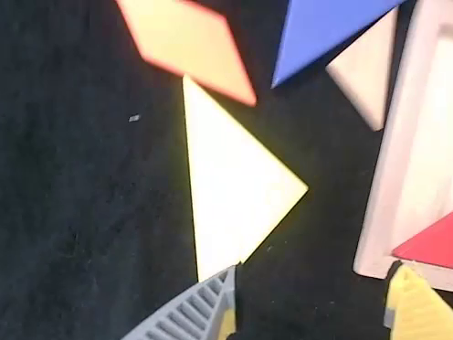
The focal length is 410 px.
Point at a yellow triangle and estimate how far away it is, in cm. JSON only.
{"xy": [234, 187], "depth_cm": 17.8}
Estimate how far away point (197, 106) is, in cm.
17.3
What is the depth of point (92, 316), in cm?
18.2
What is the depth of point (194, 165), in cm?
17.6
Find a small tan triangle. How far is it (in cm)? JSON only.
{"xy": [366, 73], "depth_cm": 17.1}
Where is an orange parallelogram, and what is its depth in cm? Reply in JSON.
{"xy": [184, 41], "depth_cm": 16.7}
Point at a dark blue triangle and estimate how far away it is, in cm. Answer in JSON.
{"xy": [330, 32], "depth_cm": 16.6}
